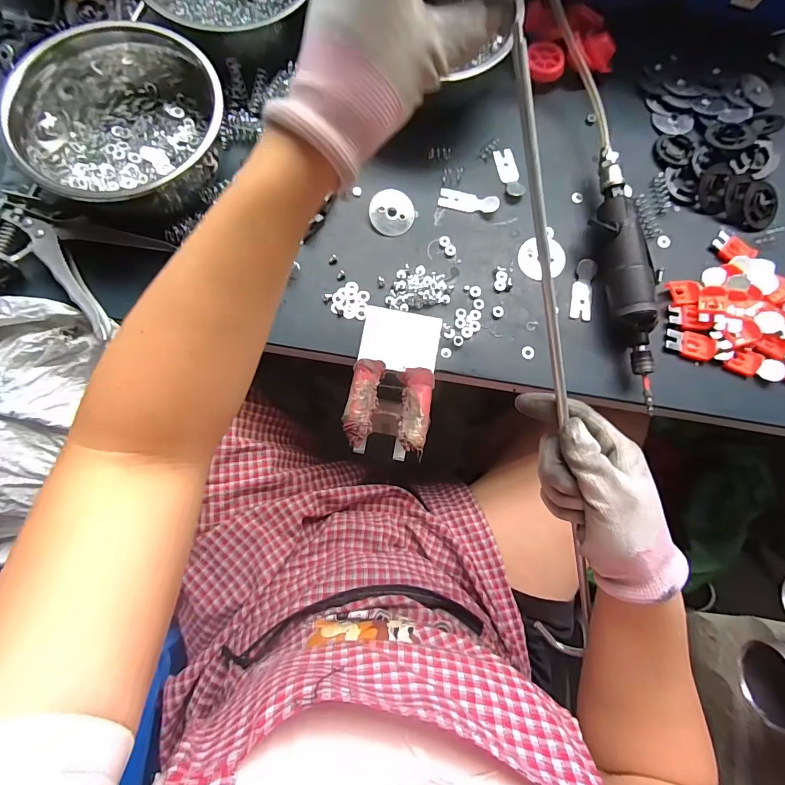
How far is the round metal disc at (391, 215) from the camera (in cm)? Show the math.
Edge pixels: (391, 188), (391, 237)
True size ≈ 5.1 cm
Size in pixels = 237 - 188 = 49 px
Focal length ≈ 400 px
Depth = focal length · true size / size in pixels = 400 · 5.1 / 49 = 41.6 cm
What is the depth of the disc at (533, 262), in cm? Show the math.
Edge pixels: (517, 260), (565, 260)
True size ≈ 5.2 cm
Size in pixels = 565 - 517 = 48 px
Depth = focal length · true size / size in pixels = 400 · 5.2 / 48 = 43.3 cm
